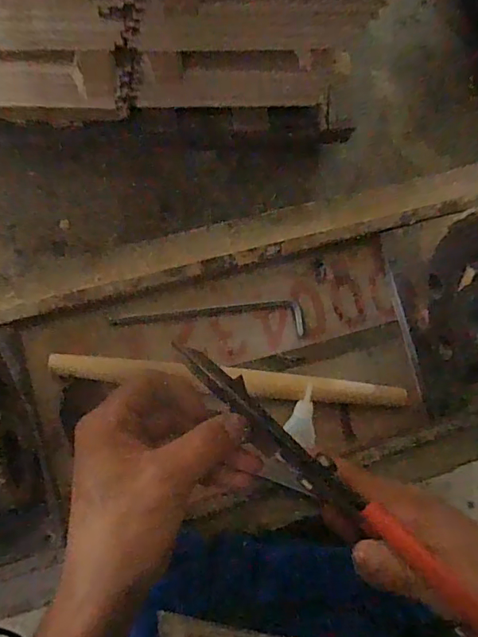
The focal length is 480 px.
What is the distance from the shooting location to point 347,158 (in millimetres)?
1323

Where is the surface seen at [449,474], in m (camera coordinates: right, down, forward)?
(0.209, 0.155, 0.485)

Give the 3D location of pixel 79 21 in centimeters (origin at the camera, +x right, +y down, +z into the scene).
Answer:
(-30.7, -56.8, 93.9)

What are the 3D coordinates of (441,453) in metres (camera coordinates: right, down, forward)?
(0.198, 0.133, 0.479)

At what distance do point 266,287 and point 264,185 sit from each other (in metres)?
0.910

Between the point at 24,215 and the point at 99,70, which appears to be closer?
the point at 99,70

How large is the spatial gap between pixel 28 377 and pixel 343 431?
0.997 ft

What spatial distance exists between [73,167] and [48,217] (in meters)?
0.151

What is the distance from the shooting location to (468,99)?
63.09 inches

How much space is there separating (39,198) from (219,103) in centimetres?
52.0

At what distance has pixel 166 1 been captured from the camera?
0.907m

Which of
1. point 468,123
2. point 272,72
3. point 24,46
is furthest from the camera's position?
point 468,123

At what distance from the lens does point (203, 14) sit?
3.111ft

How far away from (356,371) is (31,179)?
106.7 centimetres

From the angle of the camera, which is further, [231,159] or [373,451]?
[231,159]

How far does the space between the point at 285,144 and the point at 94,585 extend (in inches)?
47.89

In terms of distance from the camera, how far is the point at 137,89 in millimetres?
1105

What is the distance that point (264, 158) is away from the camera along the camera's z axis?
1.289m

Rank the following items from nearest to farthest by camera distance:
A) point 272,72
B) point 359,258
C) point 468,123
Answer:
point 359,258
point 272,72
point 468,123

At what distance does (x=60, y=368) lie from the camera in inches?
16.55

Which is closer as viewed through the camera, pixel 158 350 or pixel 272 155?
pixel 158 350

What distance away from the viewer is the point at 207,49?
1.047 meters

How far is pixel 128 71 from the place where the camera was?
1063 mm
